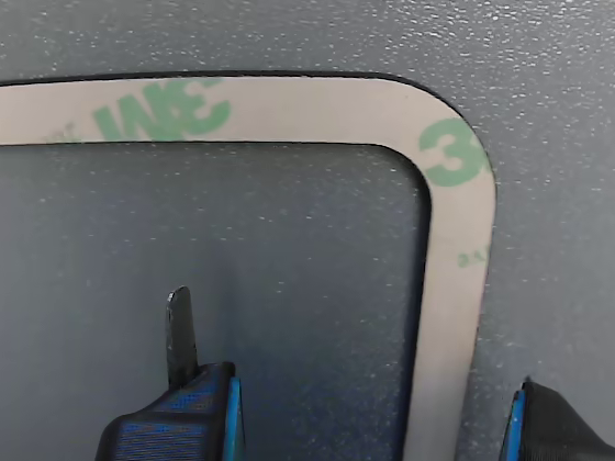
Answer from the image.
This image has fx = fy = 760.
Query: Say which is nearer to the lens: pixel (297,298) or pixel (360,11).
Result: pixel (360,11)
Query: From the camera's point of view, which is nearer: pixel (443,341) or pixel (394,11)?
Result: Pixel (394,11) is closest.
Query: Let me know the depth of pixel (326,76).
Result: Maybe 0.126 metres.
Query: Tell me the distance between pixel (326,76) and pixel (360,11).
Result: I get 0.013 metres.
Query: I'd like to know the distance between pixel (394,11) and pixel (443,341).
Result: Best guess: 0.062 metres.
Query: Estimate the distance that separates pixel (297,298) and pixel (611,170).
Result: Best guess: 0.065 metres.
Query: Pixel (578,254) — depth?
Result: 0.138 metres.
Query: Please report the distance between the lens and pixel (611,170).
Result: It's 0.131 metres away.
